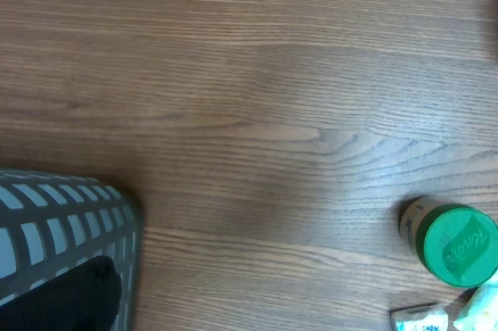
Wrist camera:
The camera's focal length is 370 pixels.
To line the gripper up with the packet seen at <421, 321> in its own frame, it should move 12 cm right and 23 cm down.
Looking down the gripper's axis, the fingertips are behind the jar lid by 16 cm.
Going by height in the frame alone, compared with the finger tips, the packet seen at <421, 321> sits lower.
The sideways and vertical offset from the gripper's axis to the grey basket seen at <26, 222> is 15 cm left and 5 cm down.
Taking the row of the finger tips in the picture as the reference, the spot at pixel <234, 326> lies below it.
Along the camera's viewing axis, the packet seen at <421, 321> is 35 cm out.
